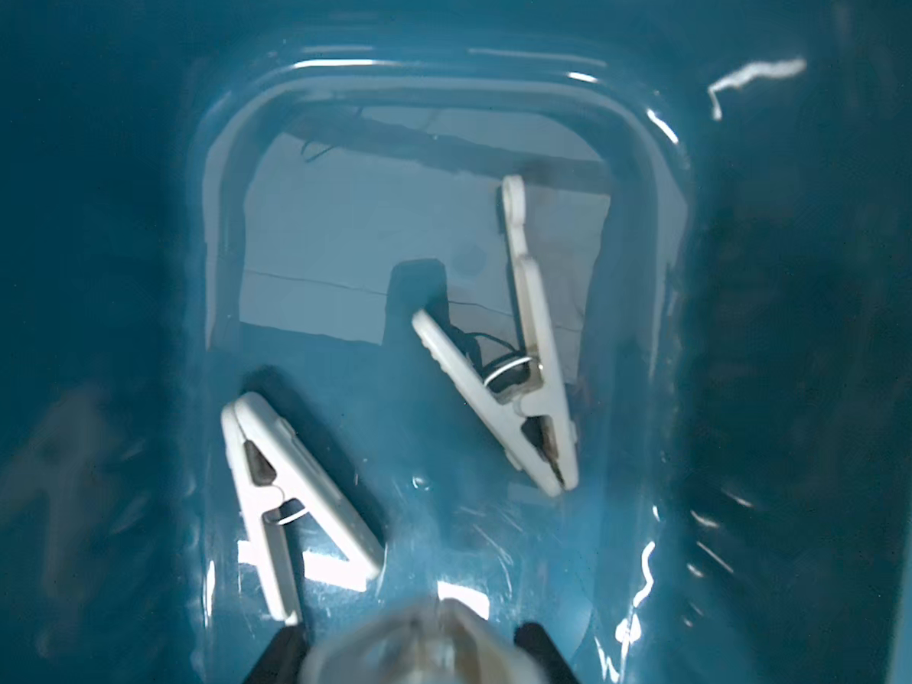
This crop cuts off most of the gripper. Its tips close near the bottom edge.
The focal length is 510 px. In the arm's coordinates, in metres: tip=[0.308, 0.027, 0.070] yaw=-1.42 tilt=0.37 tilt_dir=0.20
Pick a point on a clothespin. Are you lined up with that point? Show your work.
Clothespin: at (531, 400)
Spot straight below the gripper: (418, 527)
Offset right in the image ~ 0.030 m
Offset up in the image ~ 0.037 m
Image right, in the arm's axes = (cos(yaw), sin(yaw)) = (cos(-1.42), sin(-1.42)) = (0.150, -0.989)
Image up, in the arm's axes = (-sin(yaw), cos(yaw)) = (0.989, 0.150)
Move = offset right * image right + offset up * image up = 0.030 * (0.150, -0.989) + 0.037 * (0.989, 0.150) = (0.041, -0.024) m
Goal = tip + move = (0.308, 0.027) + (0.041, -0.024) = (0.349, 0.003) m
Length of the move = sqrt(0.041**2 + (-0.024)**2) = 0.048 m
Lined up (within 0.02 m)? 0.048 >= 0.02, so no
